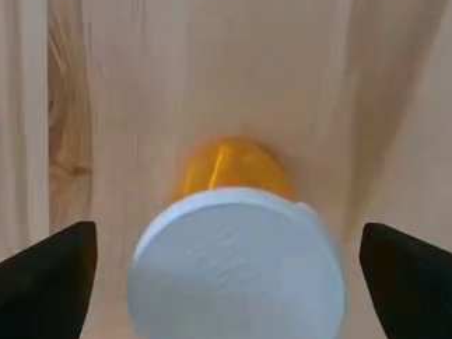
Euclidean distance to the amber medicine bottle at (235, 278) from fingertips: 0.8 in
